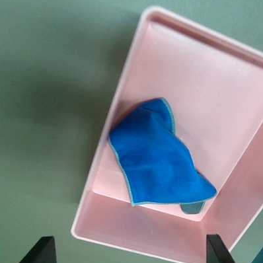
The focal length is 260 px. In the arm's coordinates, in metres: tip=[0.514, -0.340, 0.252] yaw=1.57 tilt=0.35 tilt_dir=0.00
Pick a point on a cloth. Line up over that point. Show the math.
Cloth: pixel (157, 158)
Spot straight below the gripper: (139, 114)
Offset right in the image ≈ 0.027 m
Offset up in the image ≈ -0.070 m
Image right, in the arm's axes = (cos(yaw), sin(yaw)) = (cos(1.57), sin(1.57)) = (0.001, 1.000)
Image up, in the arm's axes = (-sin(yaw), cos(yaw)) = (-1.000, 0.001)
Move = offset right × image right + offset up × image up = 0.027 × (0.001, 1.000) + (-0.070) × (-1.000, 0.001) = (0.070, 0.027) m
Goal = tip + move = (0.514, -0.340) + (0.070, 0.027) = (0.584, -0.313) m
Distance to move = √(0.070² + 0.027²) = 0.075 m
Already lined up (within 0.02 m)? 0.075 ≥ 0.02, so no
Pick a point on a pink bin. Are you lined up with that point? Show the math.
Pink bin: pixel (214, 85)
Spot straight below the gripper: (139, 114)
Offset right in the image ≈ 0.111 m
Offset up in the image ≈ 0.037 m
Image right, in the arm's axes = (cos(yaw), sin(yaw)) = (cos(1.57), sin(1.57)) = (0.001, 1.000)
Image up, in the arm's axes = (-sin(yaw), cos(yaw)) = (-1.000, 0.001)
Move = offset right × image right + offset up × image up = 0.111 × (0.001, 1.000) + 0.037 × (-1.000, 0.001) = (-0.037, 0.111) m
Goal = tip + move = (0.514, -0.340) + (-0.037, 0.111) = (0.477, -0.229) m
Distance to move = √((-0.037)² + 0.111²) = 0.117 m
Lined up (within 0.02 m)? 0.117 ≥ 0.02, so no
